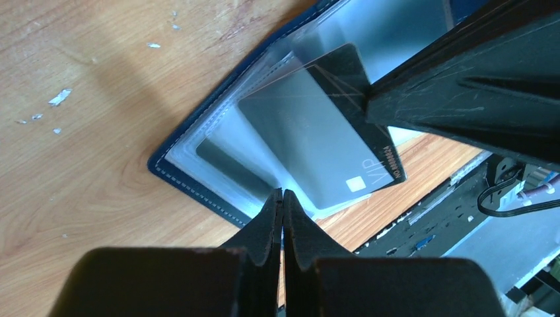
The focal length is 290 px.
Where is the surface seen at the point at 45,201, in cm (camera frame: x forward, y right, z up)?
(11.6, -9.9, -1.7)

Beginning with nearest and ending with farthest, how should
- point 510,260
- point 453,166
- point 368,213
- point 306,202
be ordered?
point 306,202 < point 368,213 < point 453,166 < point 510,260

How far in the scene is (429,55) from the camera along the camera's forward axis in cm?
10.2

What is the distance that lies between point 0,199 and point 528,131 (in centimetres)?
20.2

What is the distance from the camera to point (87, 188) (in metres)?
0.121

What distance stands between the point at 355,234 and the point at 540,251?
58.1 cm

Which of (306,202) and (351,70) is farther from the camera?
(306,202)

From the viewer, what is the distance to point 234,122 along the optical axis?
13.1cm

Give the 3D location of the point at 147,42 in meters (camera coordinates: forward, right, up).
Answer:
(0.106, -0.052, 0.045)

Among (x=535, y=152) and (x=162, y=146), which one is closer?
(x=535, y=152)

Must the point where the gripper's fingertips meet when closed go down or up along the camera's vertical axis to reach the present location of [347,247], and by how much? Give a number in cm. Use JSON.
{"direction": "down", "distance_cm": 5.4}

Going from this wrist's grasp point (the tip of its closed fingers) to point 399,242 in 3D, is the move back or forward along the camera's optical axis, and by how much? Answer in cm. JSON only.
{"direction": "forward", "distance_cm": 12.3}

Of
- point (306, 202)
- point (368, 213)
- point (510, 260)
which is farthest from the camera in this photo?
point (510, 260)

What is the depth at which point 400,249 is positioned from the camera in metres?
0.278

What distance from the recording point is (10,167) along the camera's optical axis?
0.346 ft

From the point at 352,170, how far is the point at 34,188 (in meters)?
0.139

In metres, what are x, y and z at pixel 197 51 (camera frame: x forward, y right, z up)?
(0.116, -0.036, 0.045)

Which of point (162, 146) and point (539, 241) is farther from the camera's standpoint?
point (539, 241)

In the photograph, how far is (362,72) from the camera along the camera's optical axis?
11.1 cm

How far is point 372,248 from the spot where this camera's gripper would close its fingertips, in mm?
147

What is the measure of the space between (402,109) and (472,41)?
1.24 inches

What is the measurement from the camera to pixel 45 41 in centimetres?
9.3

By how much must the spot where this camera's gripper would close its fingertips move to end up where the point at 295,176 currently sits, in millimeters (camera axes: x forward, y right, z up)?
(1, 7, 10)

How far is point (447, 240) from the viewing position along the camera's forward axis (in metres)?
0.314

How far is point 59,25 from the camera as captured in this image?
93 mm

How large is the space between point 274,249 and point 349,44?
77 mm
